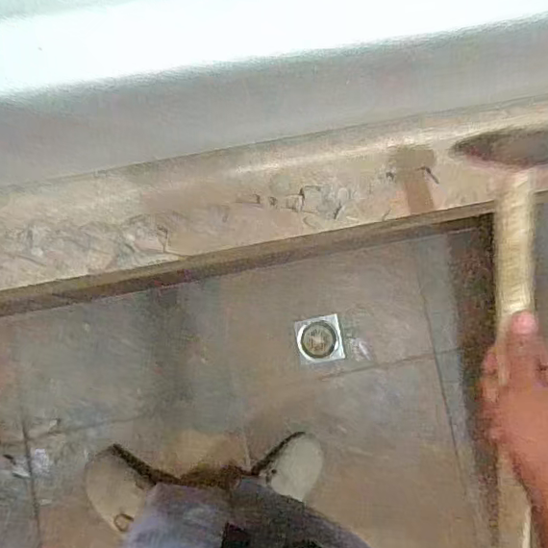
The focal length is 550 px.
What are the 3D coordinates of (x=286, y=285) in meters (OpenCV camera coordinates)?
(0.028, 0.026, 1.271)

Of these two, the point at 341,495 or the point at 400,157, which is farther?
the point at 341,495

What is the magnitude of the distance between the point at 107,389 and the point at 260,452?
368 mm

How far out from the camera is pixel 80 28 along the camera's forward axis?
0.42 metres

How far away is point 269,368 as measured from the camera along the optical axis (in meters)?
1.26

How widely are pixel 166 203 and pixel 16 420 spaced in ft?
3.27

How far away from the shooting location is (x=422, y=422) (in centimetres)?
122.9

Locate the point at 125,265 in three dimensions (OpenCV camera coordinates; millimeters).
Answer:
(-119, -7, 440)

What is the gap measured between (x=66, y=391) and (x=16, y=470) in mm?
211

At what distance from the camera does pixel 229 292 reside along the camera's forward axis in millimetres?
1269

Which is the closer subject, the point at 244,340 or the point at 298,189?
the point at 298,189

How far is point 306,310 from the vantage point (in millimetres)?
1268

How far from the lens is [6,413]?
122.7 centimetres

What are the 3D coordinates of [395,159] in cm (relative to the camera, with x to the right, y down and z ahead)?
(10.1, -9.6, 45.7)

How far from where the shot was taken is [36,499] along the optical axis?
1.21 m

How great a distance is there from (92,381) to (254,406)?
364 millimetres

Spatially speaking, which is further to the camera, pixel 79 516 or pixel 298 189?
pixel 79 516

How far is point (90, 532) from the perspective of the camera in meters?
1.16

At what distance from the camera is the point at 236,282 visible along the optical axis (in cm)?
126.8

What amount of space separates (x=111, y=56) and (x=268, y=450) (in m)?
0.99

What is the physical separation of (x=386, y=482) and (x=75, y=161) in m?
1.03
